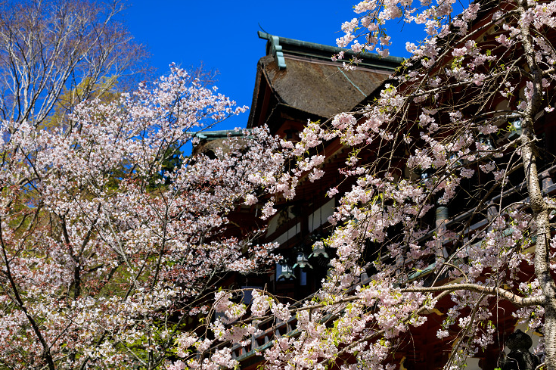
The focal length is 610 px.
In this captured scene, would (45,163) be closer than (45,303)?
No

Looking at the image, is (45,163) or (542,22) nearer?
(542,22)

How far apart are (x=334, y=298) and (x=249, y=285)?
480 inches

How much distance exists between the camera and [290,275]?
13414 millimetres

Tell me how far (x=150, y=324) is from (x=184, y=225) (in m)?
2.81

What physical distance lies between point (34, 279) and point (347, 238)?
375 inches

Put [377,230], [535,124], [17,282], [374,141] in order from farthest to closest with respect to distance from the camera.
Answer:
[17,282]
[374,141]
[535,124]
[377,230]

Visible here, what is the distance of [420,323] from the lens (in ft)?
19.4

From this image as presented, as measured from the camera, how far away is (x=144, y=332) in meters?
11.6

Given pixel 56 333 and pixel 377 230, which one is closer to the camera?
pixel 377 230

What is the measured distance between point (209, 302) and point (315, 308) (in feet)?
38.0

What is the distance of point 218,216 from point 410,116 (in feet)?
20.4

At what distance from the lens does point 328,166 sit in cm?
1187

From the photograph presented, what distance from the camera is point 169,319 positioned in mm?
17707

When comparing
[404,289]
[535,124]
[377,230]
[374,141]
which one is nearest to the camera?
[404,289]

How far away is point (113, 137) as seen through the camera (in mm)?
14616

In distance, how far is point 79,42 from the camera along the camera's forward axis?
18363mm

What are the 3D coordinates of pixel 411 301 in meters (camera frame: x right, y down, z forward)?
(1.21, 1.06, 5.55)

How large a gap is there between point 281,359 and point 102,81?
1766cm

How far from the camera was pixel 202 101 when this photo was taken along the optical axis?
14.7 meters

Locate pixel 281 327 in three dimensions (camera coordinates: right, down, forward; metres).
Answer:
(0.08, 2.92, 12.56)

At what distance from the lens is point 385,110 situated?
550cm

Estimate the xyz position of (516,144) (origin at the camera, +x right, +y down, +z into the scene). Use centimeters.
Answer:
(202, -35, 520)
